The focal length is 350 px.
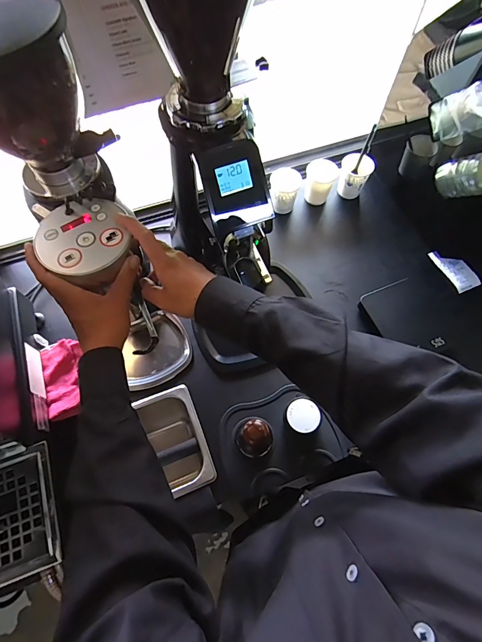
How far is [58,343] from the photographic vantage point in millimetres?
651

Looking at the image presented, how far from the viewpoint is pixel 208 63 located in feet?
1.344

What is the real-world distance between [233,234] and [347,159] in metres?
0.417

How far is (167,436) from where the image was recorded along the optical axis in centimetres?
77.3

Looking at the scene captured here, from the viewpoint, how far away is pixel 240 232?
0.540 metres

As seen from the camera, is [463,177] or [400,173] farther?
[400,173]

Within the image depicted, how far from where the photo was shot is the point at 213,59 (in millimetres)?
404

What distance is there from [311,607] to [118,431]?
23.7cm

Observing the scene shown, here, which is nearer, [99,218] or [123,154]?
[99,218]

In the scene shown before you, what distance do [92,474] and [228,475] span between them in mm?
292

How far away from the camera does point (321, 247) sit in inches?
32.09

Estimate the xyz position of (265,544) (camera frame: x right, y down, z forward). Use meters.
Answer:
(0.036, 0.328, 0.520)

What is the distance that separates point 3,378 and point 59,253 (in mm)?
247

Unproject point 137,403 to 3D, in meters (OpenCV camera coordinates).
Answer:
(-0.183, 0.145, 0.624)

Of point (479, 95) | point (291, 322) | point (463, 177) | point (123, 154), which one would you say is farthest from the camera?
point (123, 154)

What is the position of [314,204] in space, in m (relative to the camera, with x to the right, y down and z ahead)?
(0.174, -0.274, 0.834)

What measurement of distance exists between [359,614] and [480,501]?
0.130 m

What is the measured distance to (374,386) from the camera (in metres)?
0.350

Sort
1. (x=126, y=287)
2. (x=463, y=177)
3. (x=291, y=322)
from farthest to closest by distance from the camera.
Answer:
(x=463, y=177) → (x=126, y=287) → (x=291, y=322)

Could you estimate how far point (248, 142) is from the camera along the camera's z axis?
47.1 centimetres

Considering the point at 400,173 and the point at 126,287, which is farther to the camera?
the point at 400,173

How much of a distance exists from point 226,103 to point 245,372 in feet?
1.421

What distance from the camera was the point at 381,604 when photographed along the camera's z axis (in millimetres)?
233
